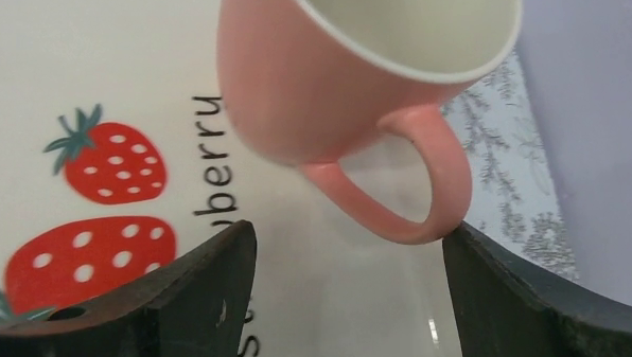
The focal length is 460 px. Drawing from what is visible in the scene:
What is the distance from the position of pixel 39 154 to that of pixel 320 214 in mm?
108

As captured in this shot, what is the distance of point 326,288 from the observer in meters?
0.191

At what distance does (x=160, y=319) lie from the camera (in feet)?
0.259

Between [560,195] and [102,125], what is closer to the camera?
[102,125]

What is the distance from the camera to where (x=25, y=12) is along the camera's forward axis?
182 millimetres

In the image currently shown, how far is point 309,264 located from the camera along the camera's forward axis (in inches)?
7.57

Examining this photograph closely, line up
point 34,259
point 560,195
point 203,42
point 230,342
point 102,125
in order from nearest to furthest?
point 230,342
point 34,259
point 102,125
point 203,42
point 560,195

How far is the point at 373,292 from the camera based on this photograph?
198mm

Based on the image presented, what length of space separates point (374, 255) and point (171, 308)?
131 mm

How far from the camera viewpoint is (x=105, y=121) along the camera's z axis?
18.1 cm

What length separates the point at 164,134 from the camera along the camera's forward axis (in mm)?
187

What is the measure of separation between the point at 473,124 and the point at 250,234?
164mm

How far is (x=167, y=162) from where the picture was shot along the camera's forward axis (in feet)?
0.605

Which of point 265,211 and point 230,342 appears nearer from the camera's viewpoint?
point 230,342

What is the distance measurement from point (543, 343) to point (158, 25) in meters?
0.190

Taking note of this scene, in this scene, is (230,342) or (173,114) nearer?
(230,342)

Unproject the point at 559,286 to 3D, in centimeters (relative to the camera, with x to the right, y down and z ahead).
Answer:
(4.8, 2.1, 8.6)

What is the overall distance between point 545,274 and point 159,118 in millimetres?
153

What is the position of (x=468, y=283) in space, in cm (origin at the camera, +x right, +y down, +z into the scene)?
(3.9, 2.7, 11.6)

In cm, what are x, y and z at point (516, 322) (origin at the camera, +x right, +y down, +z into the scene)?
(3.7, 2.6, 8.1)

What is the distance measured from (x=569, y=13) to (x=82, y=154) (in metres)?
0.262

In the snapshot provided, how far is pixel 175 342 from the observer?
3.38 inches

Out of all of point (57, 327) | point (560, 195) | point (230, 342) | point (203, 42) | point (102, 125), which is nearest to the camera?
point (57, 327)
